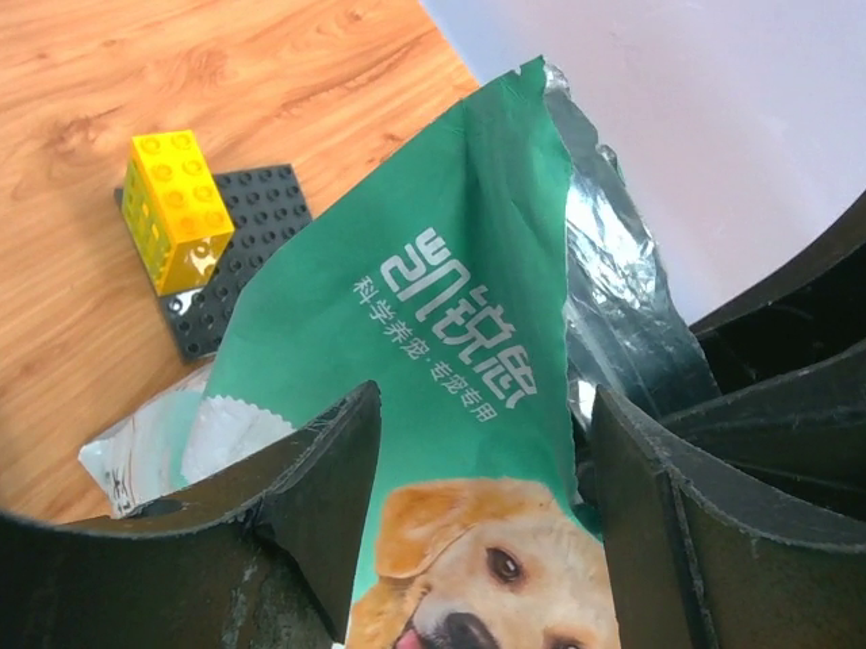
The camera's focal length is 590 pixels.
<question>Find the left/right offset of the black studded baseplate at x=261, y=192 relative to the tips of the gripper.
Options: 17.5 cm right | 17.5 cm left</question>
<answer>17.5 cm left</answer>
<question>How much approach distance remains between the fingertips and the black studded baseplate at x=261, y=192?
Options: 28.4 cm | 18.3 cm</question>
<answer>28.4 cm</answer>
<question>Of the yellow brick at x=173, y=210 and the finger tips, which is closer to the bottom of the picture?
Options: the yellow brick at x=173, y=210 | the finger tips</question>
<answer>the finger tips</answer>
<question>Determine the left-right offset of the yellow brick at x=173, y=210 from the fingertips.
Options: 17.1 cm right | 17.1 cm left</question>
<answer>17.1 cm left</answer>
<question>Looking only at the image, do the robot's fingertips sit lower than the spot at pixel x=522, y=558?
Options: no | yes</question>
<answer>no</answer>
